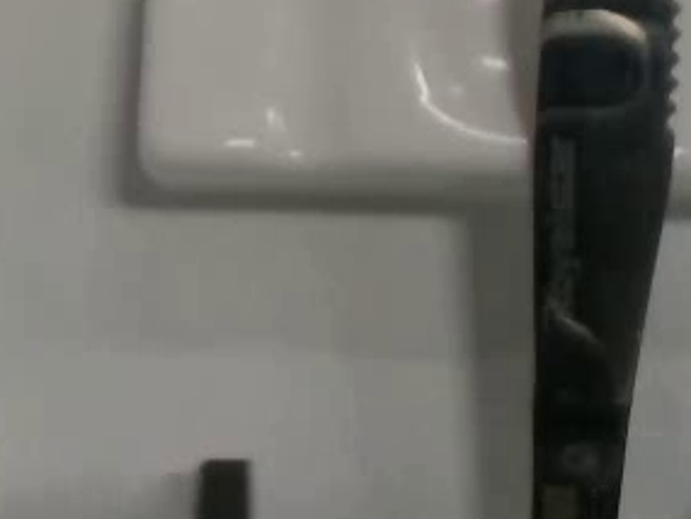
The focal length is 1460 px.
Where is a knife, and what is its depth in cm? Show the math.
Pixel: (600, 185)
Edge pixels: (535, 222), (664, 227)
Size in pixels = √((664 - 535)² + (227 - 222)²) = 129 px
Actual size ≈ 1.6 cm
Depth = focal length · actual size / size in pixels = 1460 · 1.6 / 129 = 18.1 cm
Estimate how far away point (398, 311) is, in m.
0.198
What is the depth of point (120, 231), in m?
0.200
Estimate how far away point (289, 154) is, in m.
0.186
